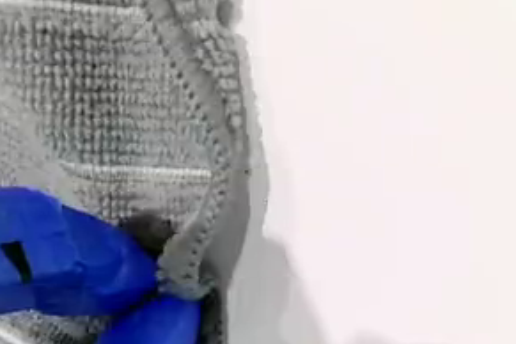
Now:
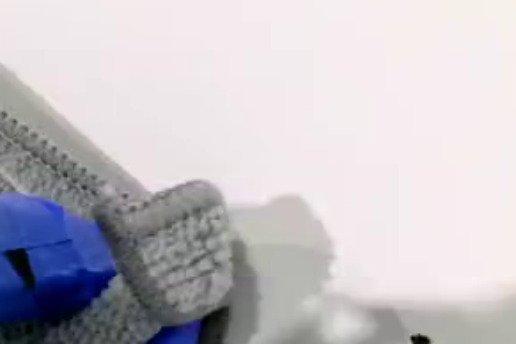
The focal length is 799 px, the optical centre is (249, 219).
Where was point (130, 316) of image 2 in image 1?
moved
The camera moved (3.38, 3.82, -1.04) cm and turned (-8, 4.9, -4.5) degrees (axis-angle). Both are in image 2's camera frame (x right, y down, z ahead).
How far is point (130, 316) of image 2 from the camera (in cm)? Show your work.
Match in image 1: it moved, so can't triangulate
Depth ≈ 12.9 cm
